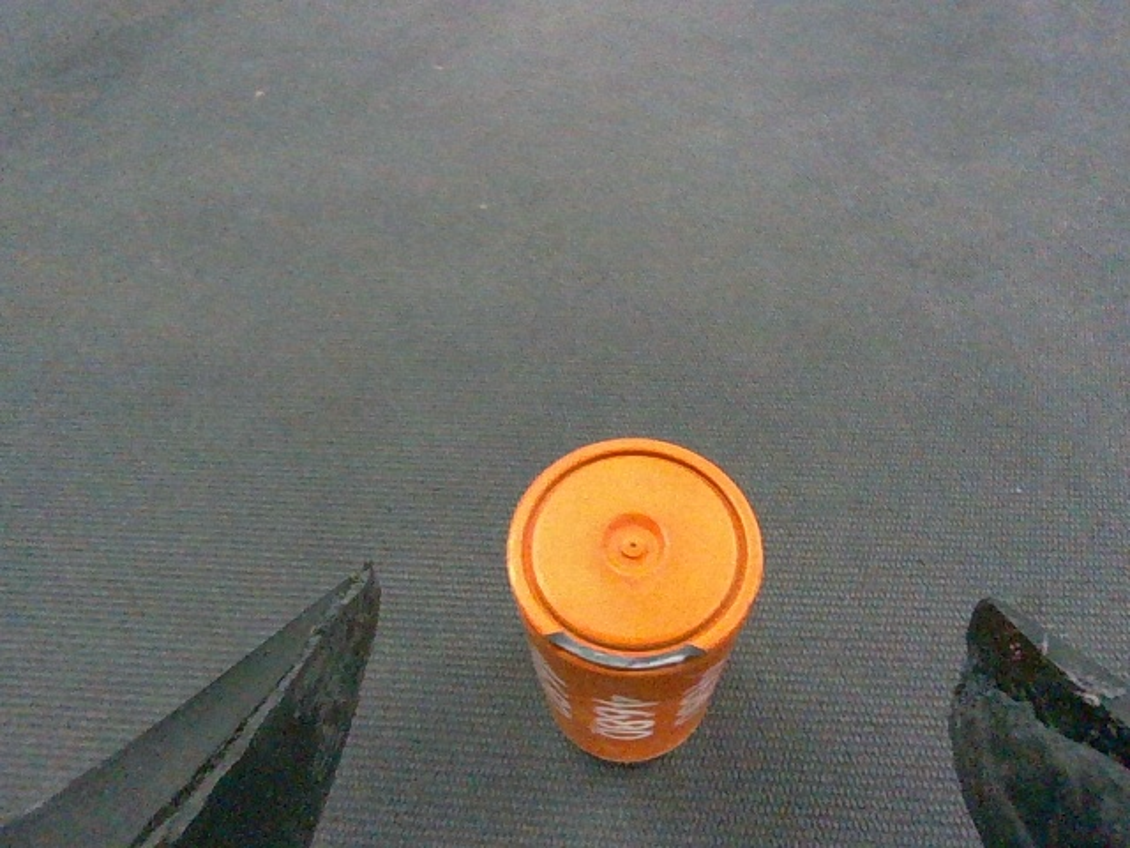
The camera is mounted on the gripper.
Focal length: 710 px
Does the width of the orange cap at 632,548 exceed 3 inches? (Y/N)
N
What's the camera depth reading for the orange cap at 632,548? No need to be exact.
Around 5 inches.
